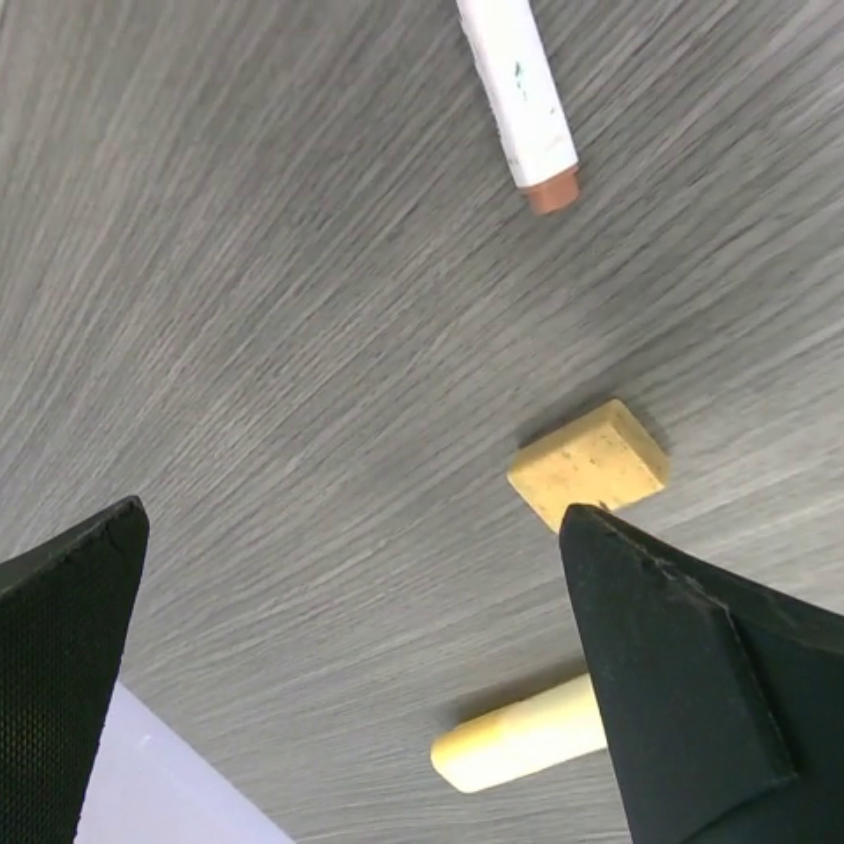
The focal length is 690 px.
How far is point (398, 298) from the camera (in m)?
0.178
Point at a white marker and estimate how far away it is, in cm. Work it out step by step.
Location: (502, 30)
Opposite edges: (492, 110), (554, 89)
Size in the image = sqrt((554 - 492)^2 + (110 - 89)^2) = 65 px
True size: about 1.2 cm
Distance from the camera = focal length * true size / size in the image = 690 * 1.2 / 65 = 12.7 cm
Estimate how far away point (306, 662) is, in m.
0.289
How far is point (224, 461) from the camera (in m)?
0.241
